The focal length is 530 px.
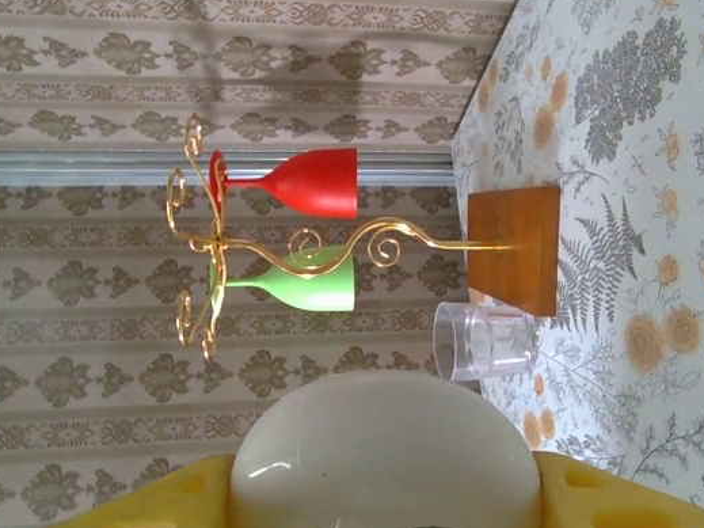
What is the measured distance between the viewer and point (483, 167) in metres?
0.673

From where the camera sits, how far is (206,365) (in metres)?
0.758

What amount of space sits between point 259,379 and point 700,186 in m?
0.604

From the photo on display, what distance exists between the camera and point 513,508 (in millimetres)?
74

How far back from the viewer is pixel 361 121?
79.1 centimetres

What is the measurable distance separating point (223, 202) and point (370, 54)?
10.11 inches

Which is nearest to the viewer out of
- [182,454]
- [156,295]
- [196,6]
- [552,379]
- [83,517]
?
[83,517]

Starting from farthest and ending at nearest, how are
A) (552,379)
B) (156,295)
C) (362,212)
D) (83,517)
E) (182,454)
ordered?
(362,212), (156,295), (182,454), (552,379), (83,517)

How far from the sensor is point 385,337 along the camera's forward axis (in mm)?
794

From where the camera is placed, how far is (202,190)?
848 mm

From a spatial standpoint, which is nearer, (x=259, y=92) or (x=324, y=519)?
(x=324, y=519)

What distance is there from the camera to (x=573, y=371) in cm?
45.2

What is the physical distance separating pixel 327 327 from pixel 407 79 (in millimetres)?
366

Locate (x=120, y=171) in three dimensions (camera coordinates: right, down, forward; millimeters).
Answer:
(-352, -140, 824)

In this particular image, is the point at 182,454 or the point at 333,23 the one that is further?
the point at 182,454

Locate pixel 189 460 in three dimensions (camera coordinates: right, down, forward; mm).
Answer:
(-220, 266, 713)

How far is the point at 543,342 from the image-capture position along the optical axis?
0.509 meters

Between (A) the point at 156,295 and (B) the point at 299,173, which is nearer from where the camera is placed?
(B) the point at 299,173

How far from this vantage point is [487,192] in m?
0.613

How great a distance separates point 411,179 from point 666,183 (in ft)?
1.824

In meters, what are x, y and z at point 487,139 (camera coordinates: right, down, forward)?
(0.168, -0.154, 0.655)

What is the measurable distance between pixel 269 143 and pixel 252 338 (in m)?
0.300

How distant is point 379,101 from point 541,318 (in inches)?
15.54
